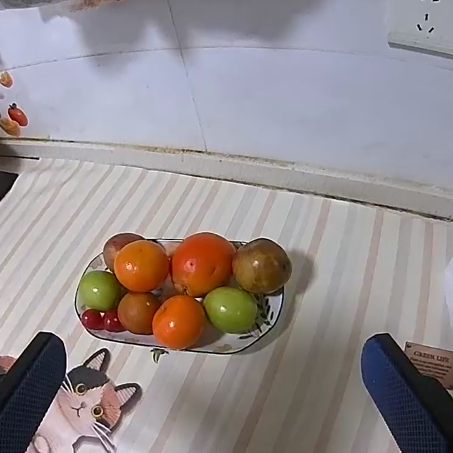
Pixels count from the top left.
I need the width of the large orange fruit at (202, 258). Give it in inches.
In reality, the large orange fruit at (202, 258) is 3 in wide.
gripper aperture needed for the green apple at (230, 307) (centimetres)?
The green apple at (230, 307) is roughly 6 cm across.
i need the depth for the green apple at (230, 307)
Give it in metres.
In this image, the depth of the green apple at (230, 307) is roughly 0.40 m.
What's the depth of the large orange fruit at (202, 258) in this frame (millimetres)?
The large orange fruit at (202, 258) sits 425 mm from the camera.
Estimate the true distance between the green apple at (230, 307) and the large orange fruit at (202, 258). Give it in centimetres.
Going straight from the green apple at (230, 307) to the large orange fruit at (202, 258) covers 6 cm.
